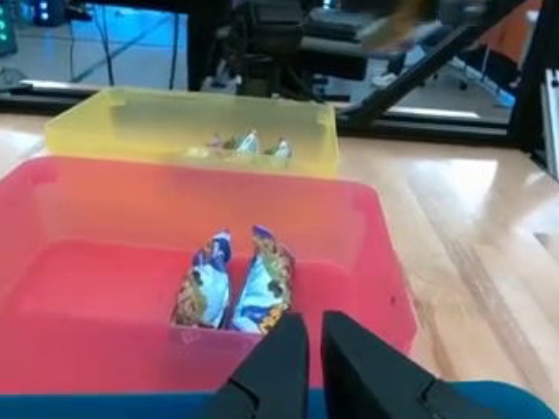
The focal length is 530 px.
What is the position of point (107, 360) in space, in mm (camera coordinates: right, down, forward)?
(-79, 70, 239)

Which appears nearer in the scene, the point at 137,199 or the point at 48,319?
the point at 48,319

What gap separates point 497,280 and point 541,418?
22.9 cm

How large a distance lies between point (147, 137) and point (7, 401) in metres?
0.432

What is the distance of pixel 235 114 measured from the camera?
59.4 cm

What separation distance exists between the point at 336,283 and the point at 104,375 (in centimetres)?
18.9

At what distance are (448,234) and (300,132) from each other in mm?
193

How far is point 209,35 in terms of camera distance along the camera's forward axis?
1046 millimetres

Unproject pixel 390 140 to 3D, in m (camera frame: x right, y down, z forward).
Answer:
(0.146, -0.090, 0.713)

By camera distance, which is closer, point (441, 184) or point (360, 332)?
point (360, 332)

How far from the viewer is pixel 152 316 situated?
336mm

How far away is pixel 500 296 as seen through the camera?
1.299ft

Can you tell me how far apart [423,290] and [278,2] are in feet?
1.376

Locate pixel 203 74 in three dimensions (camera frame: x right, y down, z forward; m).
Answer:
(-0.155, -0.270, 1.081)

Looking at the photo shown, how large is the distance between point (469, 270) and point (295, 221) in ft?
0.487

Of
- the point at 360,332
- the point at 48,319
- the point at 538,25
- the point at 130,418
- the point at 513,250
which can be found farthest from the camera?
the point at 538,25

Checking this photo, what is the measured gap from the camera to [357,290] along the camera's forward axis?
36.6 centimetres

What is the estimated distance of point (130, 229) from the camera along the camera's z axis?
40.5 centimetres

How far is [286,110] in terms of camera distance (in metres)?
0.586

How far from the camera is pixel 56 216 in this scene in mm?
396

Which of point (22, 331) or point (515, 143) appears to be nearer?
point (22, 331)

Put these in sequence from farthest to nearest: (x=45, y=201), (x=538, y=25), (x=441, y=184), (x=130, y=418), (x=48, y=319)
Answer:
1. (x=538, y=25)
2. (x=441, y=184)
3. (x=45, y=201)
4. (x=48, y=319)
5. (x=130, y=418)

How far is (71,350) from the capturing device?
237mm
